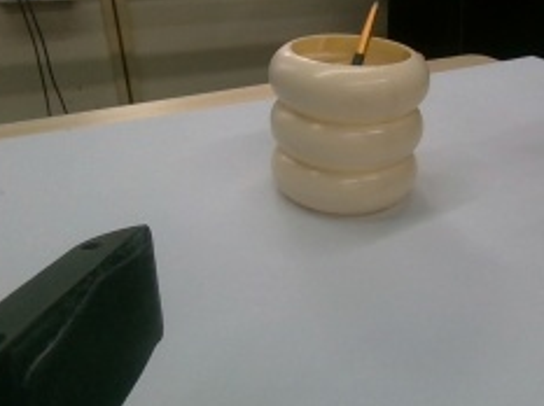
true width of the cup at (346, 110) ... 10 centimetres
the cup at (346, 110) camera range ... 29 centimetres
